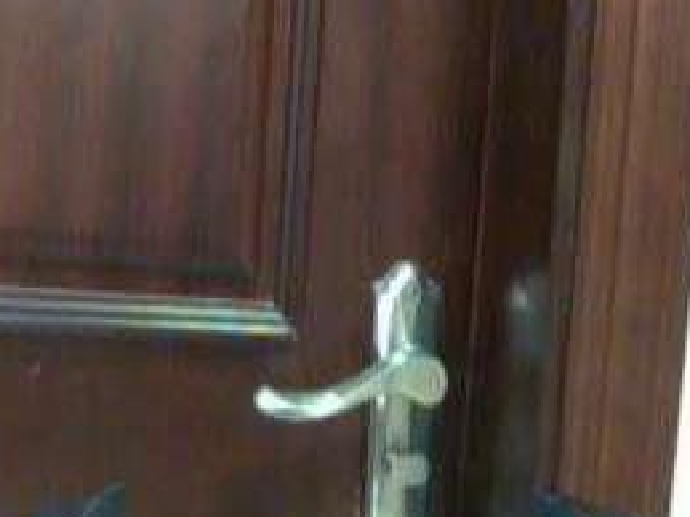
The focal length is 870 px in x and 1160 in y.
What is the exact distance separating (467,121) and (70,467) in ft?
0.98

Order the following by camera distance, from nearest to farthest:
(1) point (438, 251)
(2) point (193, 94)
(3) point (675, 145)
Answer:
(3) point (675, 145) < (2) point (193, 94) < (1) point (438, 251)

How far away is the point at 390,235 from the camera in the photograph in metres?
0.56

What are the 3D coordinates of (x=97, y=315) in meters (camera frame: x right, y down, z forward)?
(-0.150, 0.025, 0.512)

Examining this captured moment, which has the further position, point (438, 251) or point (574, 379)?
point (438, 251)

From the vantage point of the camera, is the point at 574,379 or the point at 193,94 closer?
the point at 574,379

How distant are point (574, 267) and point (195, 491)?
0.25 metres

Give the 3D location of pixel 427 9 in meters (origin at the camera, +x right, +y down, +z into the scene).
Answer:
(0.052, -0.120, 0.550)

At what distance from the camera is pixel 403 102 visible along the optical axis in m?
0.55

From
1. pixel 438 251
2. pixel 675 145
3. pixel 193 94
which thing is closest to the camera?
pixel 675 145

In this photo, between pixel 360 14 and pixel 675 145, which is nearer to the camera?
pixel 675 145

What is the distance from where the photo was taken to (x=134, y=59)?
50.8 cm

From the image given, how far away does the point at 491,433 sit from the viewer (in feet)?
1.76

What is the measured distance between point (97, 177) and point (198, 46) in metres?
0.09

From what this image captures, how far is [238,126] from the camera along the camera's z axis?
0.53 meters

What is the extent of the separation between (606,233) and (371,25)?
0.17 m

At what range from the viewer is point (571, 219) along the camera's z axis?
1.556 ft

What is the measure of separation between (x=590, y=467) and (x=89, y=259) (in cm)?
30.1

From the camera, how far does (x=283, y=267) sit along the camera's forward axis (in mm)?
543

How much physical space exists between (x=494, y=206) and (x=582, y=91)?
0.09 metres

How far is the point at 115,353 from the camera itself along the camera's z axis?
20.35 inches

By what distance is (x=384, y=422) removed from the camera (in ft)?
1.80

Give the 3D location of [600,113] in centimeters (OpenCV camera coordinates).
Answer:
(13.6, -5.9, 46.5)
